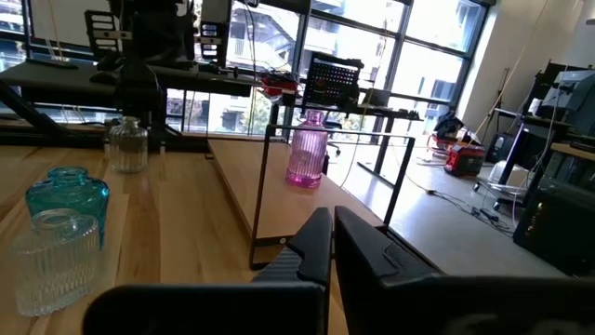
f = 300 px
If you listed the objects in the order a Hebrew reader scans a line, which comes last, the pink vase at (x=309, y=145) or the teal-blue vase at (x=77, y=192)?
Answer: the teal-blue vase
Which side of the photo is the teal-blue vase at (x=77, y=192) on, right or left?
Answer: left
